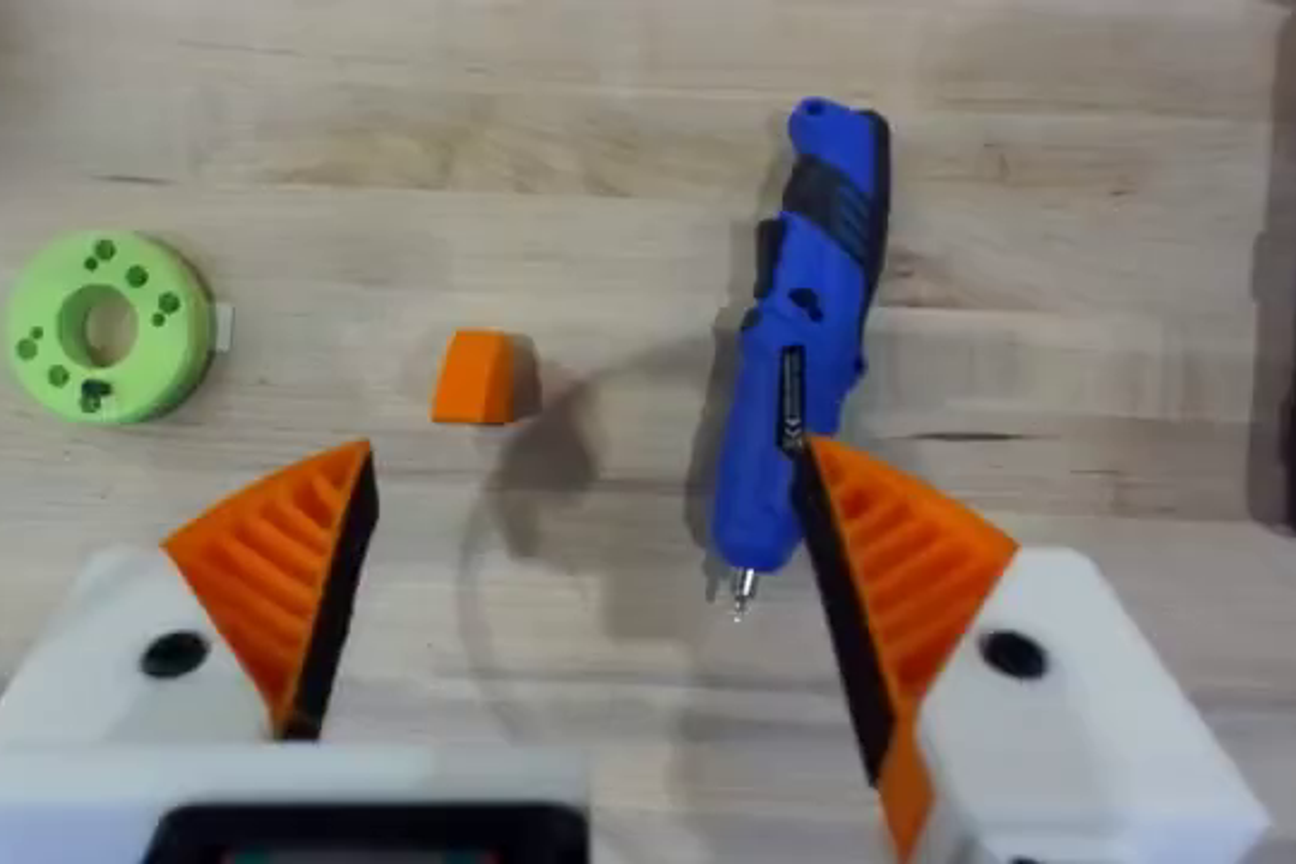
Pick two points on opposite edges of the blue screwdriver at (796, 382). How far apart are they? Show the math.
True span ~ 19.9 cm
Opposite edges: (762, 573), (845, 110)
Span in pixels = sqrt((845 - 762)**2 + (573 - 110)**2) = 470 px
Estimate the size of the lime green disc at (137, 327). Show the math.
True span ~ 9.1 cm
Opposite edges: (8, 327), (212, 327)
Span in pixels = 212 - 8 = 204 px
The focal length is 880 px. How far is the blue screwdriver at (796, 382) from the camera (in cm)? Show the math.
Depth = focal length * true span / span in pixels = 880 * 19.9 / 470 = 37.3 cm
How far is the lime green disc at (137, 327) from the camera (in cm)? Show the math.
Depth = focal length * true span / span in pixels = 880 * 9.1 / 204 = 39.3 cm
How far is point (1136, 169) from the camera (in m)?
0.403
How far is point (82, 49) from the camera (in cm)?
41.9
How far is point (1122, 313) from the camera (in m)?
0.402
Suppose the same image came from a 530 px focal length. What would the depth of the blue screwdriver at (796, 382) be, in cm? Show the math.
Depth = focal length * true span / span in pixels = 530 * 19.9 / 470 = 22.4 cm
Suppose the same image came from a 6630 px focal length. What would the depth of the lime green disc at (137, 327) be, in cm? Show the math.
Depth = focal length * true span / span in pixels = 6630 * 9.1 / 204 = 295.8 cm
